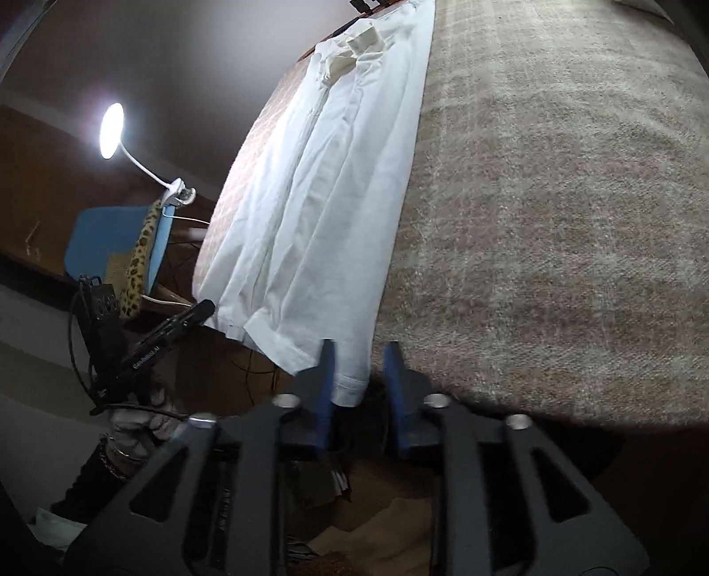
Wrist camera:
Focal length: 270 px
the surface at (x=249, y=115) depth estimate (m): 0.834
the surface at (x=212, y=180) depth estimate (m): 1.392
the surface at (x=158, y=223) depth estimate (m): 0.616
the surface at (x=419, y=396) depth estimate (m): 0.080
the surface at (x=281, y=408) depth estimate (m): 0.074
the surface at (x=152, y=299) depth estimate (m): 0.563
